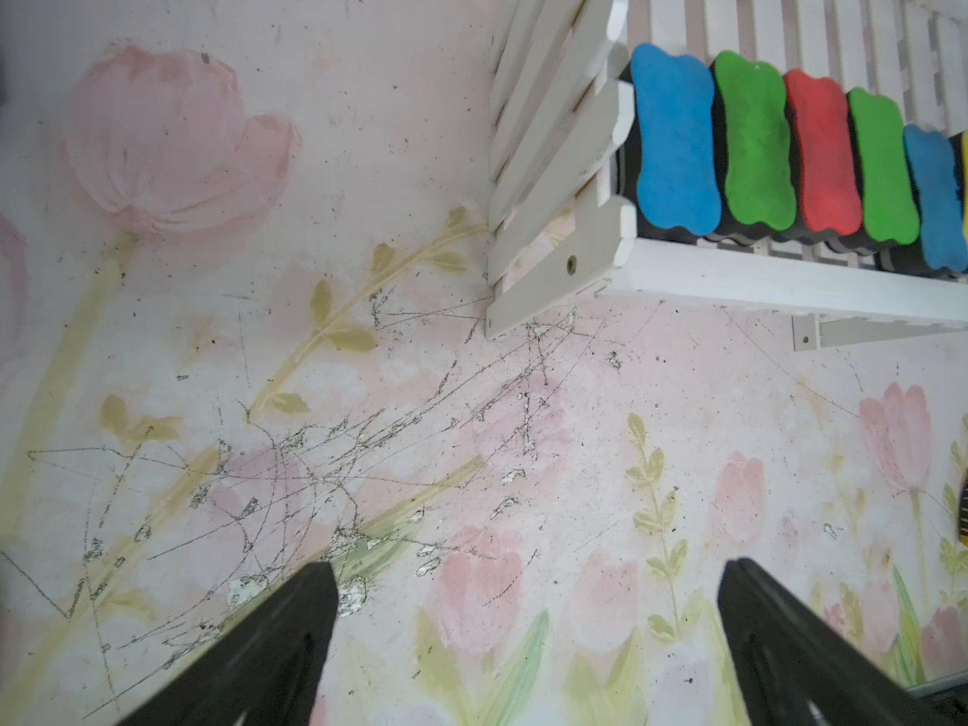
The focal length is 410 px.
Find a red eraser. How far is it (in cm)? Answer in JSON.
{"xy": [828, 192], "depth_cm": 18.0}
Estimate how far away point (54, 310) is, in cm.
21.1
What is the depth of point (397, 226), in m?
0.270
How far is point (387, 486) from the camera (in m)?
0.252
